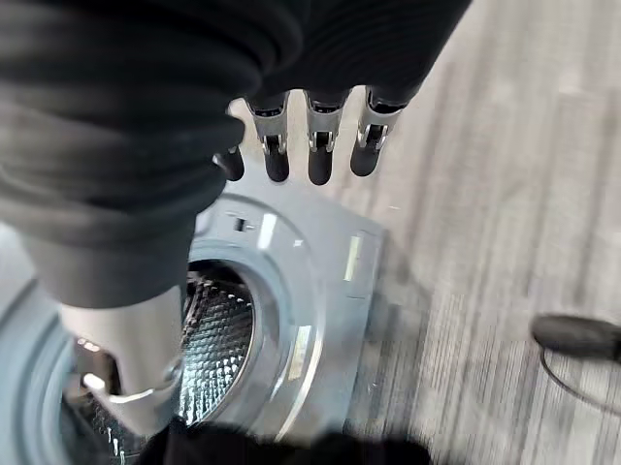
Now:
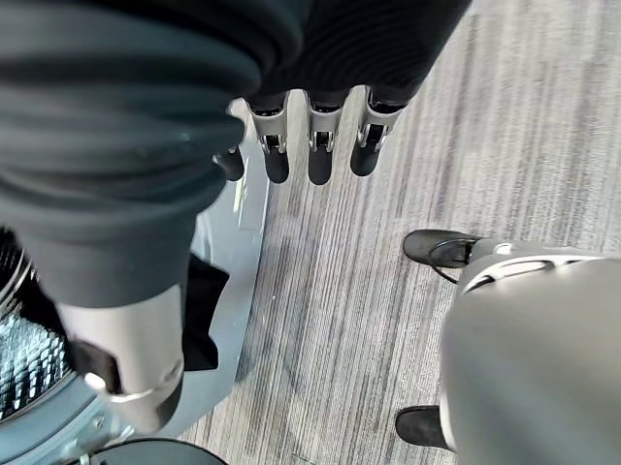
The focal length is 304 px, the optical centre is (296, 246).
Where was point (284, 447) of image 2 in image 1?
out of view
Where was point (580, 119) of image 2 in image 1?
out of view
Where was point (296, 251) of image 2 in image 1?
[404, 322]
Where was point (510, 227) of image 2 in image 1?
out of view
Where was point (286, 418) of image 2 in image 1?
out of view
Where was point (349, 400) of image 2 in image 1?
out of view
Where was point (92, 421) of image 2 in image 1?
hidden
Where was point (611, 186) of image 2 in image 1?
out of view
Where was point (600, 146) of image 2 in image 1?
out of view
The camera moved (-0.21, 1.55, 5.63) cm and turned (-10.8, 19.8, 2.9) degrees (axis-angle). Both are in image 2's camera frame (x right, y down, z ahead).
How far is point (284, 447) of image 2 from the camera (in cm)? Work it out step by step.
Same point in image 1: out of view, so can't triangulate
Depth ≈ 65.2 cm
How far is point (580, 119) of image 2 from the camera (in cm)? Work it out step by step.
Same point in image 1: out of view, so can't triangulate
Depth ≈ 46.9 cm
